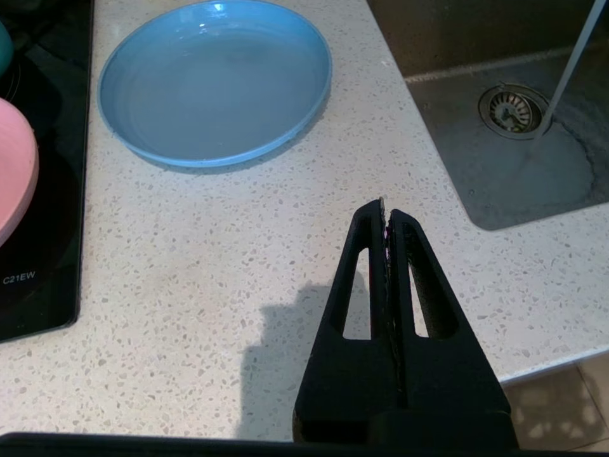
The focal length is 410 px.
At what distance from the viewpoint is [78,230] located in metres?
0.329

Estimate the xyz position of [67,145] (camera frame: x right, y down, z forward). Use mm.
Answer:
(-203, -71, 370)

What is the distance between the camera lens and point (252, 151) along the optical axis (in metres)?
0.325

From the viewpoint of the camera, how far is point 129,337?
294 millimetres

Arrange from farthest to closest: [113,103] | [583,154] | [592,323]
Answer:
[583,154], [113,103], [592,323]

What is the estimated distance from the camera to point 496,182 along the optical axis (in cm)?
56.5

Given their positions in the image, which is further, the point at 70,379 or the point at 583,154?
the point at 583,154

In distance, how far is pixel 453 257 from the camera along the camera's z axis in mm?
294

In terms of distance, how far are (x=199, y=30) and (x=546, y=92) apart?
1.786 ft

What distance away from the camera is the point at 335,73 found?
39.2 centimetres

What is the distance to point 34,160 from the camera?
0.319 m

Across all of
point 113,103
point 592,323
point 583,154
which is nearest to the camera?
point 592,323

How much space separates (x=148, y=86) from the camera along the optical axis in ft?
1.268

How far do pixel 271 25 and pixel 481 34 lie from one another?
400 mm

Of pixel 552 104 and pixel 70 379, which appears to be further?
pixel 552 104

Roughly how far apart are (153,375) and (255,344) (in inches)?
2.77

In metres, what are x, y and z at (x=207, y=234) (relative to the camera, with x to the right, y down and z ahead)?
(-0.074, 0.005, 0.326)

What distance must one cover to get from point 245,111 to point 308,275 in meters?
0.163

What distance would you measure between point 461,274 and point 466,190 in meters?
0.317

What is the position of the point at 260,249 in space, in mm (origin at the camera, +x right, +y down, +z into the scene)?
(-32, 16, 314)

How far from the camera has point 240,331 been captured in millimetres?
287

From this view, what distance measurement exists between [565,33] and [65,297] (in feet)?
2.599

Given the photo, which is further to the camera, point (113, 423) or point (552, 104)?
point (552, 104)
